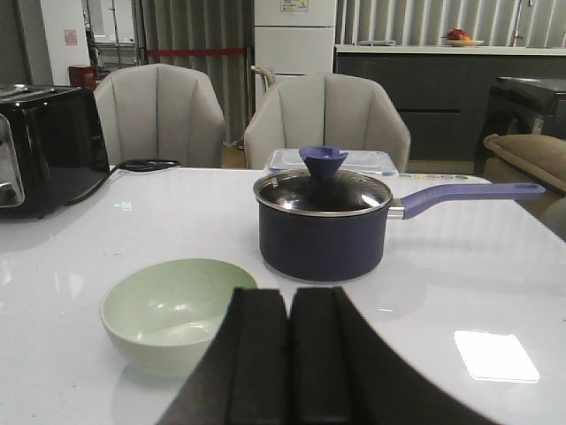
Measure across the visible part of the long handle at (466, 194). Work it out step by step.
Actual size ≈ 16.0 cm
Edges: (401, 205), (535, 183)
Size in pixels = √((535 − 401)² + (205 − 183)²) = 136 px
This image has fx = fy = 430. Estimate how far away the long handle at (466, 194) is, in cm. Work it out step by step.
Distance = focal length × actual size / size in pixels = 430 × 16.0 / 136 = 50.6 cm
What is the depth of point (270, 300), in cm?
10.6
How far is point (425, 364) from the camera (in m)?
0.388
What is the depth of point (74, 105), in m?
0.741
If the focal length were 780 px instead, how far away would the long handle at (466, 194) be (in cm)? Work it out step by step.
Distance = focal length × actual size / size in pixels = 780 × 16.0 / 136 = 91.8 cm
